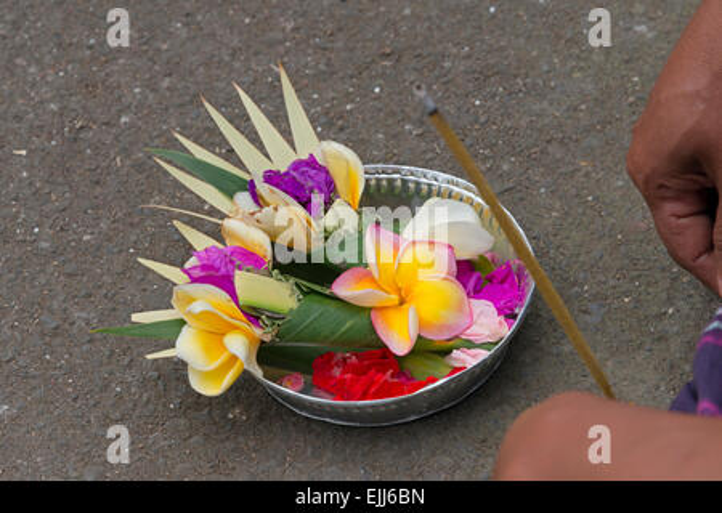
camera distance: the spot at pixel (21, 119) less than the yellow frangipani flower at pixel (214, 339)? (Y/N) N
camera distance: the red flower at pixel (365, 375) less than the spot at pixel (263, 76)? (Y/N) Y
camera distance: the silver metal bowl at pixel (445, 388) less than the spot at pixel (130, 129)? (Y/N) Y
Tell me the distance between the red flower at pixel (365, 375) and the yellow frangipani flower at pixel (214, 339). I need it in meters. 0.088
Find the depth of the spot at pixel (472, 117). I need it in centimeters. 102.2
